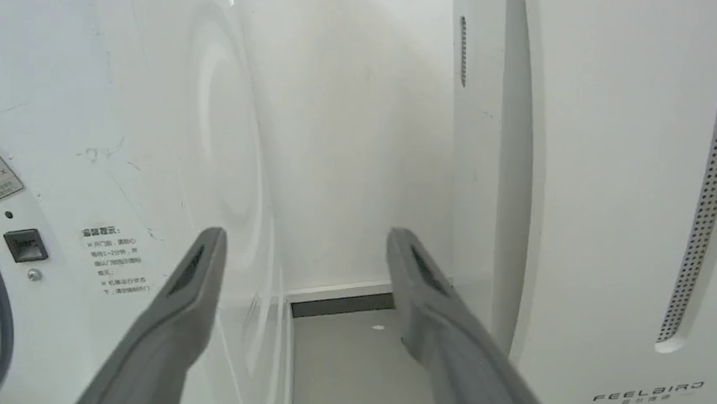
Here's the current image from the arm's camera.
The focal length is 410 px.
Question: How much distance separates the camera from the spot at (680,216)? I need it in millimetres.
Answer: approximately 449 millimetres

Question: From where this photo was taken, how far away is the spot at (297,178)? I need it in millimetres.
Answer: approximately 763 millimetres

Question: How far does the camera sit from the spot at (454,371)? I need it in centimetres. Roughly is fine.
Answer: approximately 8 centimetres

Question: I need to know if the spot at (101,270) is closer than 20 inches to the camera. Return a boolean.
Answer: true

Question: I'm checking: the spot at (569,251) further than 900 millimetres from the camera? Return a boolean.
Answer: false

